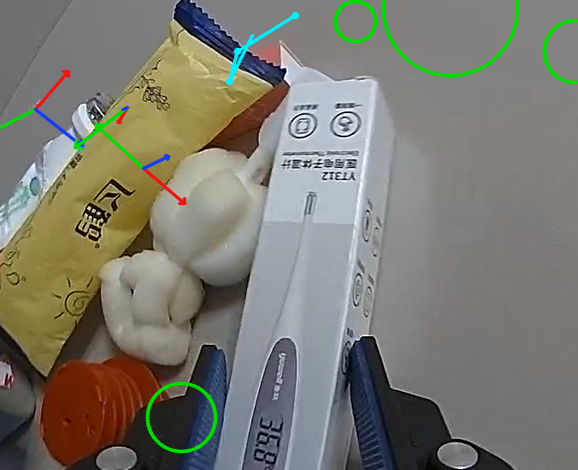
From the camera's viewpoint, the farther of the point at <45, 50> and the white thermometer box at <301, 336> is the point at <45, 50>.
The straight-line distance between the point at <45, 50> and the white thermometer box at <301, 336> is 14 inches.
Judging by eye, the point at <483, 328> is 5 inches from the camera.
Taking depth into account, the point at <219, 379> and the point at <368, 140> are 3 inches apart.
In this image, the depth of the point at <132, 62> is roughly 11 inches.
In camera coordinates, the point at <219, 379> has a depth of 4 inches.
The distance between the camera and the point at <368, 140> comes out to 5 inches.
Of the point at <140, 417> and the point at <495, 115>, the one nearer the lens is the point at <140, 417>.
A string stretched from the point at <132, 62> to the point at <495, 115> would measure 8 inches.
